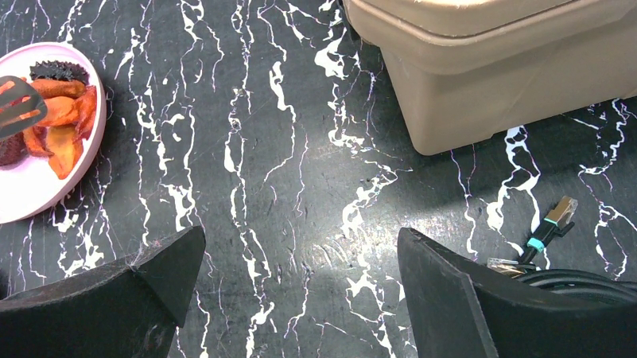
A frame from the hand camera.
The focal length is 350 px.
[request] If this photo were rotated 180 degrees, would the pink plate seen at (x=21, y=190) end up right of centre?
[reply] yes
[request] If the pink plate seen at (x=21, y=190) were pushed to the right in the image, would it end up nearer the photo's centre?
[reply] yes
